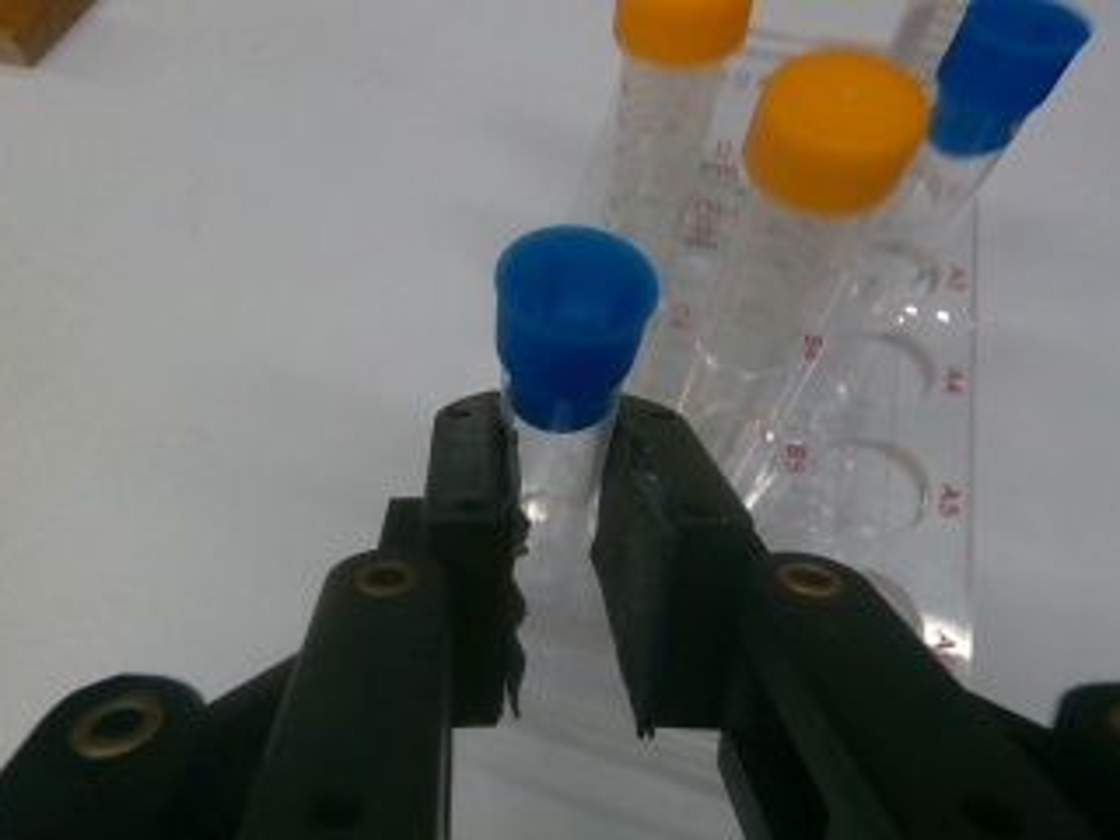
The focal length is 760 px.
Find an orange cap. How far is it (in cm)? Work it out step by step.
Pixel: (838, 131)
Endpoints: (795, 209), (873, 53)
Size in the image = √((873 - 795)² + (209 - 53)²) = 174 px
True size ≈ 2.2 cm
Depth = focal length · true size / size in the image = 760 · 2.2 / 174 = 9.6 cm
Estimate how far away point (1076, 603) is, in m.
0.18
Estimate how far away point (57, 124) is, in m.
0.29
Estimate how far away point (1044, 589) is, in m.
0.18
